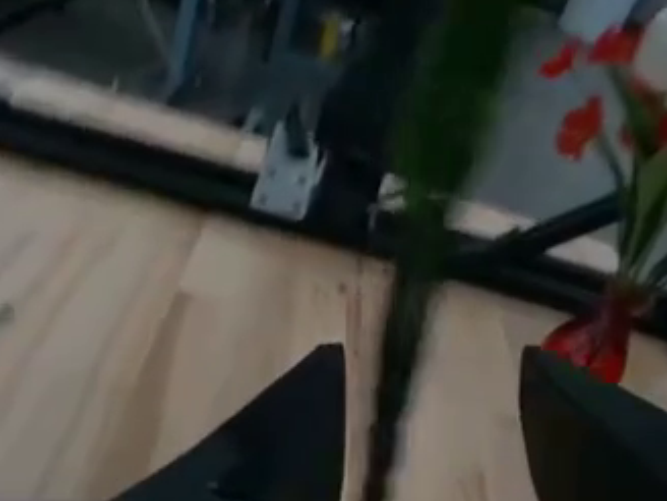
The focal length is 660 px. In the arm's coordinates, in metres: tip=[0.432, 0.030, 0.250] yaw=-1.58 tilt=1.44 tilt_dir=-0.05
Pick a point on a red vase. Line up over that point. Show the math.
Red vase: at (598, 335)
Spot straight below the gripper: below the image
Gap right in the image ≈ 0.219 m
Gap up in the image ≈ 0.348 m
Image right, in the arm's axes = (cos(yaw), sin(yaw)) = (cos(-1.58), sin(-1.58)) = (-0.009, -1.000)
Image up, in the arm's axes = (-sin(yaw), cos(yaw)) = (1.000, -0.009)
Move = gap right × image right + gap up × image up = 0.219 × (-0.009, -1.000) + 0.348 × (1.000, -0.009) = (0.346, -0.222) m
New position = tip + move = (0.432, 0.030) + (0.346, -0.222) = (0.778, -0.192) m
Distance to move = √(0.346² + (-0.222)²) = 0.411 m
Lined up already (within 0.02 m)? 0.411 ≥ 0.02, so no
